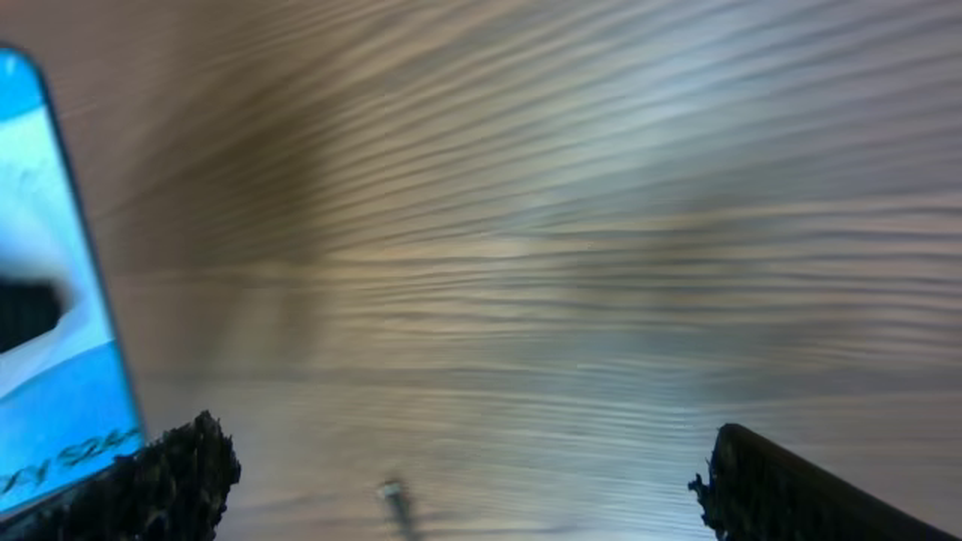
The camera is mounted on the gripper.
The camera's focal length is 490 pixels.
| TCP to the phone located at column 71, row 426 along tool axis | 5.3 centimeters |
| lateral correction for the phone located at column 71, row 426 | Left |
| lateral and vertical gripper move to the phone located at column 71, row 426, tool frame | 13.6 centimeters to the left, 4.5 centimeters down |
